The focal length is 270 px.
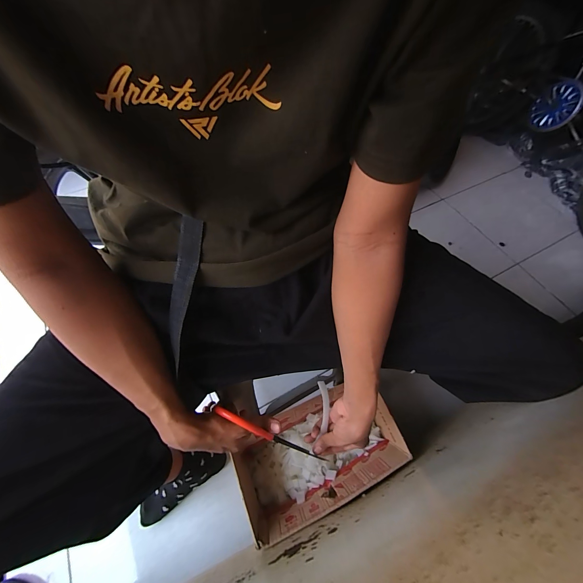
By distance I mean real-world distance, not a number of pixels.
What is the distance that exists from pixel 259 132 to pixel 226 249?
11.3 centimetres

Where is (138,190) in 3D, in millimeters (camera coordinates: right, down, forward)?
(-117, -78, 209)

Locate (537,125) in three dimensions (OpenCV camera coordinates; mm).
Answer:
(1012, -684, 1121)

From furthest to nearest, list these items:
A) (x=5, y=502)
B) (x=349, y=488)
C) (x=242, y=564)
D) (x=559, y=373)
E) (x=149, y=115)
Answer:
1. (x=349, y=488)
2. (x=242, y=564)
3. (x=559, y=373)
4. (x=5, y=502)
5. (x=149, y=115)

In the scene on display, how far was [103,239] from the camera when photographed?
1.029ft

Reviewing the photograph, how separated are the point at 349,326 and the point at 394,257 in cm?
9.5

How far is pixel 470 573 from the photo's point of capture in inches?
5.87

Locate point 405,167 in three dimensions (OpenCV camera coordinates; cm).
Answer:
(8.8, -9.5, 20.9)

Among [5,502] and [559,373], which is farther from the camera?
[559,373]

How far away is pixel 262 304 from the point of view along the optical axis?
0.324 meters

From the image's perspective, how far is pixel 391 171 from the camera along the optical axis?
0.706ft

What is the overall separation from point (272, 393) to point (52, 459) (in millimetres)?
575

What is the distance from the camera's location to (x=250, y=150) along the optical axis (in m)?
0.225

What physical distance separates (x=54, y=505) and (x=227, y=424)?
0.204 m

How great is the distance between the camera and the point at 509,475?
230mm

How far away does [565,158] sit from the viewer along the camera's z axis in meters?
1.161

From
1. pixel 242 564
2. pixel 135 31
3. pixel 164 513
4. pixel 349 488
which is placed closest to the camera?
pixel 135 31

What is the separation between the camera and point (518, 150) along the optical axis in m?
1.314

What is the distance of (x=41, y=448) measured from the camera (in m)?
0.281

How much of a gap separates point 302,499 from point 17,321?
1027mm

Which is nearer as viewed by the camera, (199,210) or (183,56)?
(183,56)

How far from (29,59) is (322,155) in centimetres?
17.6

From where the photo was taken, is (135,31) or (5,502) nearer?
(135,31)
